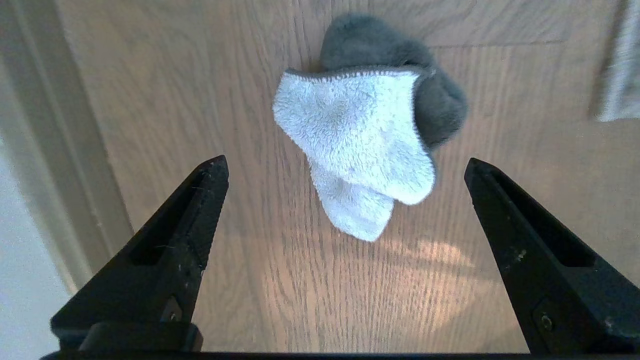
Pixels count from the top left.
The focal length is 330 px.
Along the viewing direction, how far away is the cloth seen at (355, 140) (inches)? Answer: 7.3 inches from the camera.
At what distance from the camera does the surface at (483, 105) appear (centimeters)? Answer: It's roughly 23.8 centimeters from the lens.
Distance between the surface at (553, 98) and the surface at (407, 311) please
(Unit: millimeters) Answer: Roughly 234 millimeters.
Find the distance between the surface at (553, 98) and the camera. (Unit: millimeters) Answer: Depth: 229 millimeters.
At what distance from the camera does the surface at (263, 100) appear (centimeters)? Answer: That's 25.6 centimeters.
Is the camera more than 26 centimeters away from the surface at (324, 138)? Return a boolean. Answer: False
